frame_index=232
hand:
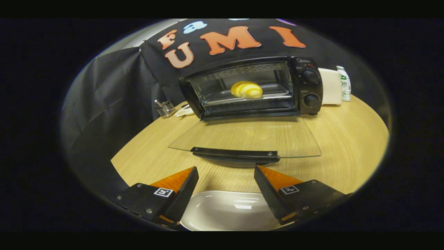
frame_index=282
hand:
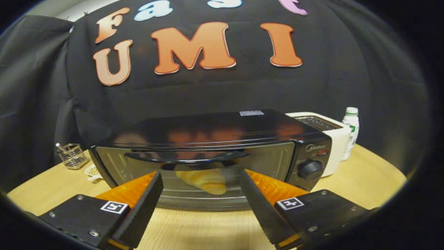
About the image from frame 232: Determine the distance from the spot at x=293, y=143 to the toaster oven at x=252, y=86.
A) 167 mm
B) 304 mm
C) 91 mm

A) 167 mm

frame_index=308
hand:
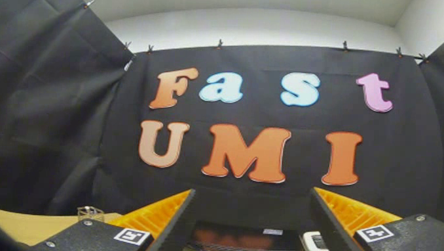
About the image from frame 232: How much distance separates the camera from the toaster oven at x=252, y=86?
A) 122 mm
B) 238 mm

B) 238 mm

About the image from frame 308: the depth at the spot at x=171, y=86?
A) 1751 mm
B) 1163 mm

B) 1163 mm

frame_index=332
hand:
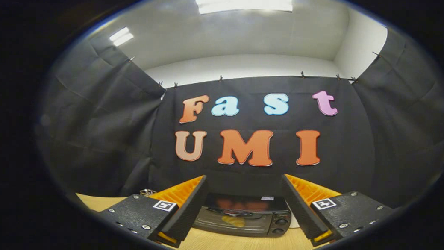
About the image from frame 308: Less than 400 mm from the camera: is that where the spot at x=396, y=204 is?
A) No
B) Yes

A) No

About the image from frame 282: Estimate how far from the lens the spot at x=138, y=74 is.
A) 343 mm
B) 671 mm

B) 671 mm

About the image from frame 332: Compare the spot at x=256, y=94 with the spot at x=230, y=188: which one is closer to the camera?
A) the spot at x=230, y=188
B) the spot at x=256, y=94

A) the spot at x=230, y=188

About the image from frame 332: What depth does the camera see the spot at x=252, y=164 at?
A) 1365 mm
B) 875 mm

B) 875 mm

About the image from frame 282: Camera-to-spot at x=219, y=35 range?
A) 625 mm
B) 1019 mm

A) 625 mm

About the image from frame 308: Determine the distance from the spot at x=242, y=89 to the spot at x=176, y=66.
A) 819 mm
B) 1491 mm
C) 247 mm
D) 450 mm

D) 450 mm

